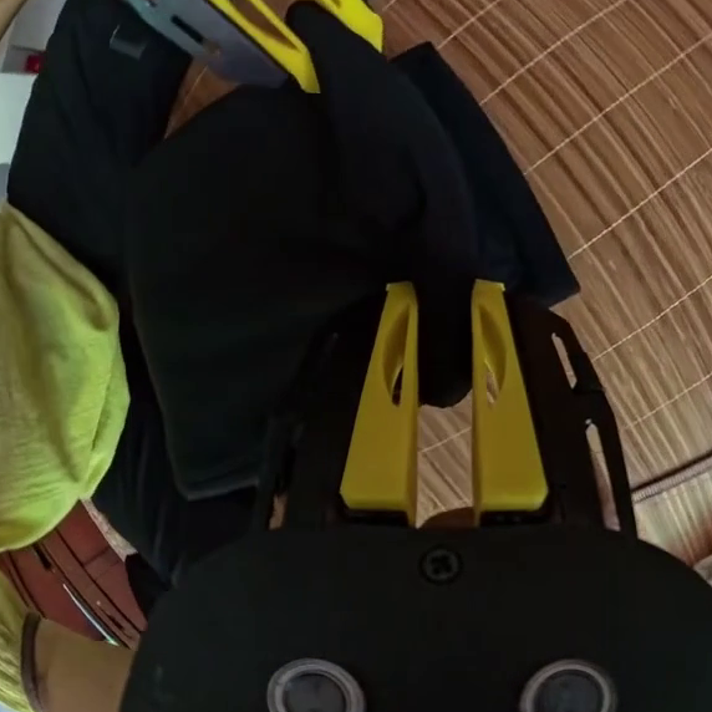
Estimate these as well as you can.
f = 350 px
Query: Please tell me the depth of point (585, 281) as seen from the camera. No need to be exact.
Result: 7 inches.
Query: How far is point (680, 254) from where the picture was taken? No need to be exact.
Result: 6 inches.
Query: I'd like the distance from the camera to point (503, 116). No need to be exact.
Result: 7 inches.
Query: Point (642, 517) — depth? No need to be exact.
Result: 9 inches.
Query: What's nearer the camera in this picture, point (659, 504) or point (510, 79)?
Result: Point (510, 79).
